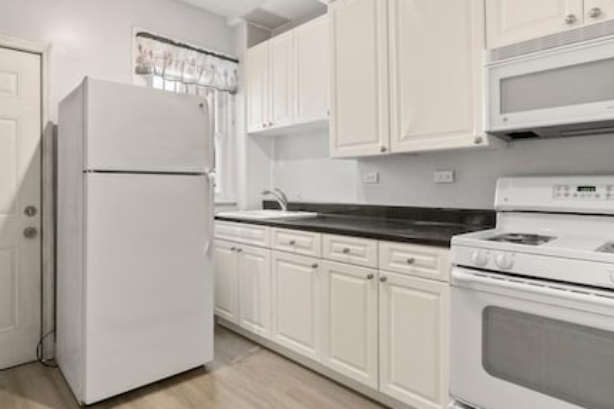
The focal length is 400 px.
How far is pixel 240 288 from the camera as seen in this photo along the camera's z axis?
297 centimetres

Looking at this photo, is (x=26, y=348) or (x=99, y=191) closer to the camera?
(x=99, y=191)

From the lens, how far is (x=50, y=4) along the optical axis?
101 inches

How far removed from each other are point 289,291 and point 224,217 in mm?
896

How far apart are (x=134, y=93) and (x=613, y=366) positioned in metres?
2.33

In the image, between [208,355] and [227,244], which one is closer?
[208,355]

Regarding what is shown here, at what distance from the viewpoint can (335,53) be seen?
261cm

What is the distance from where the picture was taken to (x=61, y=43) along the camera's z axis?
2.62m

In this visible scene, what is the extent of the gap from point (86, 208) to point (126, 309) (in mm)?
578

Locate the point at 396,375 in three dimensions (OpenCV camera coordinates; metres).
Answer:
(0.43, 0.83, 2.03)

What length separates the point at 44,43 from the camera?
2.51 meters

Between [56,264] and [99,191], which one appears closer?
[99,191]

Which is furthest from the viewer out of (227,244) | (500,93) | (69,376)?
(227,244)

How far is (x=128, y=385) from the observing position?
2.13m

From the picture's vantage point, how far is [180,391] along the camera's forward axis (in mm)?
2253

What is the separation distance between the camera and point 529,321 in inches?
60.8

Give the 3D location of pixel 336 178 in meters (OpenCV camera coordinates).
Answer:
(0.23, -0.22, 3.23)

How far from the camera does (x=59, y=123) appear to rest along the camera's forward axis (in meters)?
2.50

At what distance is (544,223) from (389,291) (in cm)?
78

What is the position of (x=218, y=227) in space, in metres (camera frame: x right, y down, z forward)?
(-0.72, 0.18, 3.20)

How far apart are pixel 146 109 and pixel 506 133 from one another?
1.87 meters

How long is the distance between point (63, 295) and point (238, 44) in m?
2.59

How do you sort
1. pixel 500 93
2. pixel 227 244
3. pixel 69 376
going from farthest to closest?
pixel 227 244 → pixel 69 376 → pixel 500 93
